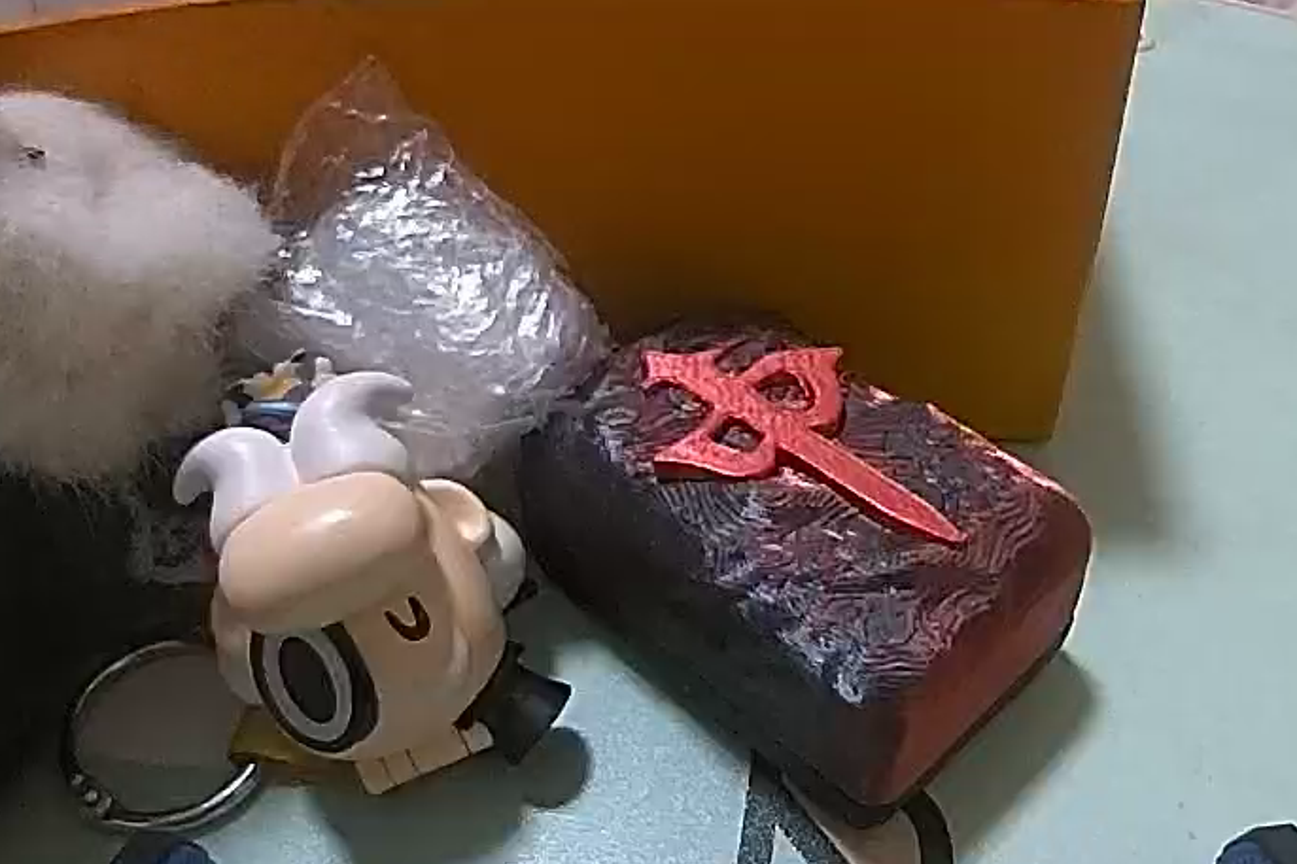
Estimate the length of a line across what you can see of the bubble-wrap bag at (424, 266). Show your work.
Real size ≈ 3.1 cm
Edge pixels: (316, 371), (498, 195)
Size in the image = √((498 - 316)² + (371 - 195)²) = 253 px
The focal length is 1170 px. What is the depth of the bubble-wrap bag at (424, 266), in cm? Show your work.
Distance from the camera = focal length · real size / size in the image = 1170 · 3.1 / 253 = 14.3 cm
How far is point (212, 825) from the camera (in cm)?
12.9
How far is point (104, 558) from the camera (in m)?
0.129
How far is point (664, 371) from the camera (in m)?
0.136
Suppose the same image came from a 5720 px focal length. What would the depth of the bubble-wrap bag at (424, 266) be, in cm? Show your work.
Distance from the camera = focal length · real size / size in the image = 5720 · 3.1 / 253 = 70.1 cm
